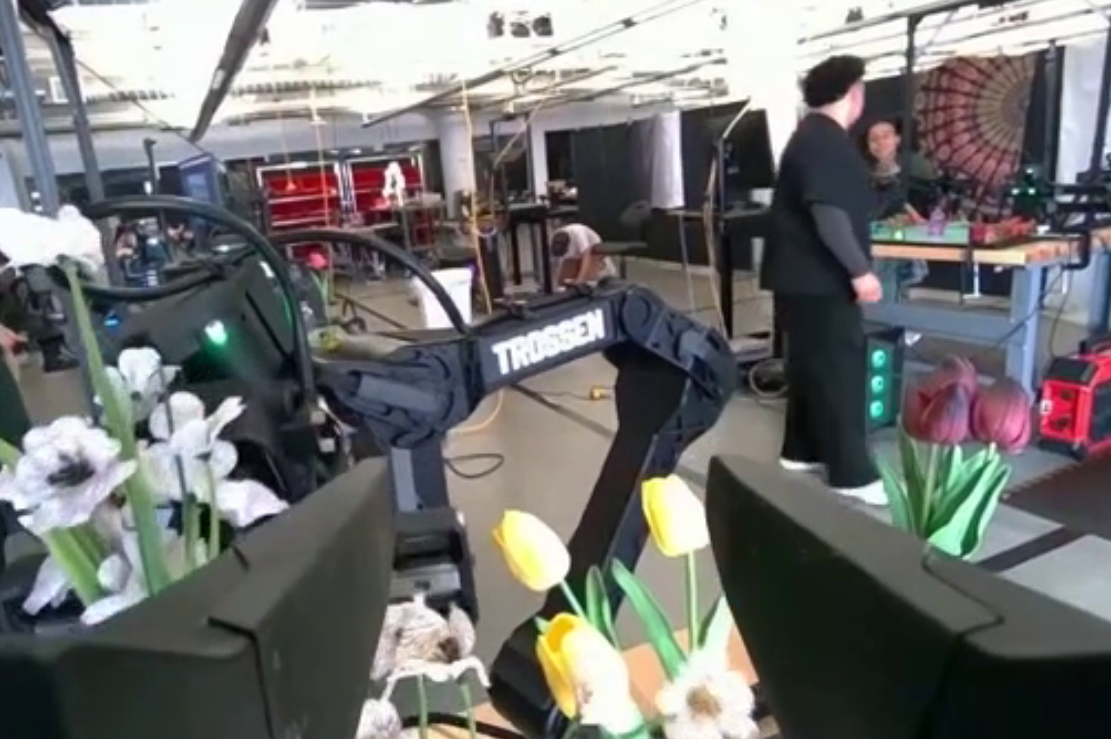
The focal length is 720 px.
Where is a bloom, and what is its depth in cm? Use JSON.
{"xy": [527, 540], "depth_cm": 39.0}
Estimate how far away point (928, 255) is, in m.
2.852
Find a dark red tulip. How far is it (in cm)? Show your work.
Pixel: (999, 423)
Opposite edges: (998, 449), (1007, 378)
Span in pixels = sqrt((1007 - 998)^2 + (449 - 378)^2) = 72 px
True span: about 4.8 cm
Depth = focal length * true span / span in pixels = 720 * 4.8 / 72 = 48.0 cm
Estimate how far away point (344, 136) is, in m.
4.332
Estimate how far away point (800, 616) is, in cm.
7.9
